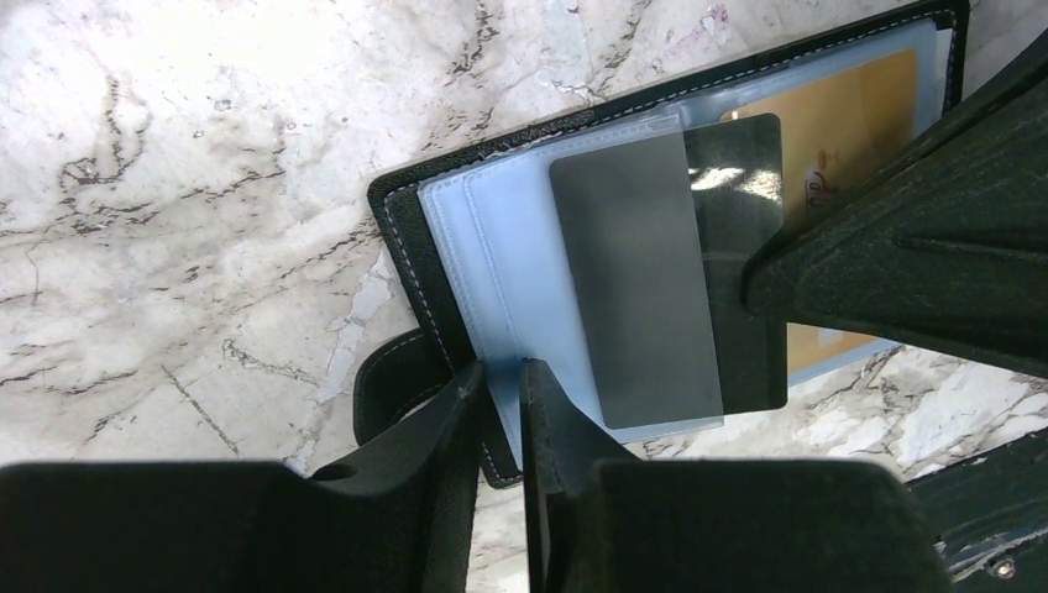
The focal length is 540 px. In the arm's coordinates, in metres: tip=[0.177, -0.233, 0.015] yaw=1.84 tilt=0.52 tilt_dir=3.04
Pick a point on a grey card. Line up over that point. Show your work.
Grey card: pixel (621, 184)
Spot straight below the gripper: (502, 368)
Offset right in the picture ~ 0.030 m
Offset up in the picture ~ 0.051 m
Picture right, in the arm's axes = (cos(yaw), sin(yaw)) = (cos(1.84), sin(1.84)) = (-0.266, 0.964)
Picture up, in the arm's axes = (-sin(yaw), cos(yaw)) = (-0.964, -0.266)
Move = offset right * picture right + offset up * picture up = 0.030 * (-0.266, 0.964) + 0.051 * (-0.964, -0.266) = (-0.057, 0.015) m
New position = tip + move = (0.177, -0.233) + (-0.057, 0.015) = (0.120, -0.218) m
Length of the move = sqrt((-0.057)**2 + 0.015**2) = 0.059 m
Lined up to begin with (within 0.02 m)? 0.059 >= 0.02, so no
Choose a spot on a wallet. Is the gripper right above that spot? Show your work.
Wallet: pixel (405, 371)
Spot straight below the gripper: (502, 368)
Offset right in the picture ~ -0.026 m
Offset up in the picture ~ 0.001 m
Picture right, in the arm's axes = (cos(yaw), sin(yaw)) = (cos(1.84), sin(1.84)) = (-0.266, 0.964)
Picture up, in the arm's axes = (-sin(yaw), cos(yaw)) = (-0.964, -0.266)
Move = offset right * picture right + offset up * picture up = -0.026 * (-0.266, 0.964) + 0.001 * (-0.964, -0.266) = (0.006, -0.025) m
New position = tip + move = (0.177, -0.233) + (0.006, -0.025) = (0.183, -0.258) m
Length of the move = sqrt(0.006**2 + (-0.025)**2) = 0.026 m
Lined up (within 0.02 m)? 0.026 >= 0.02, so no
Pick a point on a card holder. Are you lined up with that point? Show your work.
Card holder: pixel (441, 340)
Spot straight below the gripper: (502, 368)
Offset right in the picture ~ -0.016 m
Offset up in the picture ~ 0.010 m
Picture right, in the arm's axes = (cos(yaw), sin(yaw)) = (cos(1.84), sin(1.84)) = (-0.266, 0.964)
Picture up, in the arm's axes = (-sin(yaw), cos(yaw)) = (-0.964, -0.266)
Move = offset right * picture right + offset up * picture up = -0.016 * (-0.266, 0.964) + 0.010 * (-0.964, -0.266) = (-0.005, -0.018) m
New position = tip + move = (0.177, -0.233) + (-0.005, -0.018) = (0.172, -0.251) m
Length of the move = sqrt((-0.005)**2 + (-0.018)**2) = 0.019 m
Lined up (within 0.02 m)? 0.019 < 0.02, so yes
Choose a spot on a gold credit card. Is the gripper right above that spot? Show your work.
Gold credit card: pixel (845, 114)
Spot straight below the gripper: (502, 368)
Offset right in the picture ~ 0.091 m
Offset up in the picture ~ 0.067 m
Picture right, in the arm's axes = (cos(yaw), sin(yaw)) = (cos(1.84), sin(1.84)) = (-0.266, 0.964)
Picture up, in the arm's axes = (-sin(yaw), cos(yaw)) = (-0.964, -0.266)
Move = offset right * picture right + offset up * picture up = 0.091 * (-0.266, 0.964) + 0.067 * (-0.964, -0.266) = (-0.089, 0.070) m
New position = tip + move = (0.177, -0.233) + (-0.089, 0.070) = (0.088, -0.163) m
Length of the move = sqrt((-0.089)**2 + 0.070**2) = 0.113 m
Lined up (within 0.02 m)? 0.113 >= 0.02, so no
